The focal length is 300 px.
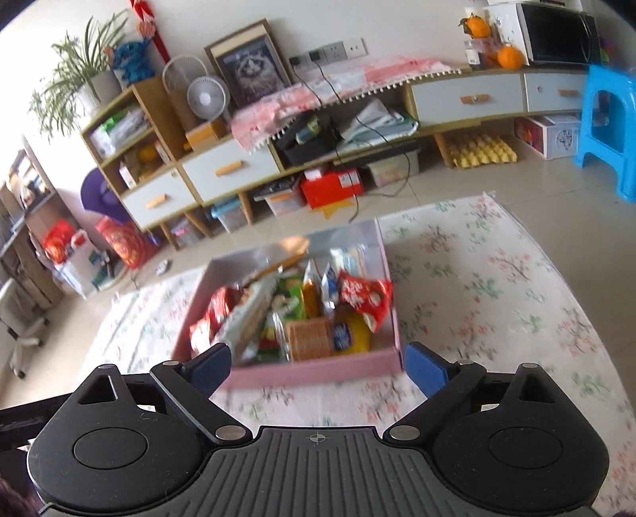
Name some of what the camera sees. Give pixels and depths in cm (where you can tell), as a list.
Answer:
- pink box [318,371]: 25.5 cm
- red packet [364,296]: 27.4 cm
- floral cloth [497,286]: 28.1 cm
- red box [332,187]: 112.0 cm
- blue plastic stool [608,127]
- cracker pack [308,338]: 25.7 cm

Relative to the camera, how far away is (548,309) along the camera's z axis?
0.768 ft

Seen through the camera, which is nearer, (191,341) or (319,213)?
(191,341)

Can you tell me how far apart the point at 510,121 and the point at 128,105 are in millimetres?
1731

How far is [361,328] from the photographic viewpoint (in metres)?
0.279

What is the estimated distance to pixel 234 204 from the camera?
1231mm

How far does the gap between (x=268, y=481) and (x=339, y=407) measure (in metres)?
0.230

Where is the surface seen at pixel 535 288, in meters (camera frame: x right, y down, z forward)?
(0.233, 0.015, 0.258)

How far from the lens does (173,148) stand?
1.023 metres

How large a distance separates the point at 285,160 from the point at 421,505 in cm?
113.6

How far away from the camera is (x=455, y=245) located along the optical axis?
0.347m

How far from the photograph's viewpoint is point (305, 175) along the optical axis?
1.137m

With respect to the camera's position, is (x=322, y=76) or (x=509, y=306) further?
(x=322, y=76)

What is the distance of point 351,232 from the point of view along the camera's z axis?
387 mm

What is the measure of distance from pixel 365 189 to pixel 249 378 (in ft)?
3.328

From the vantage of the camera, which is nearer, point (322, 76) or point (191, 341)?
point (191, 341)

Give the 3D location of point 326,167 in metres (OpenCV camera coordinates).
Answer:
(0.029, -0.417, 1.103)

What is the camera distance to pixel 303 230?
1.114m
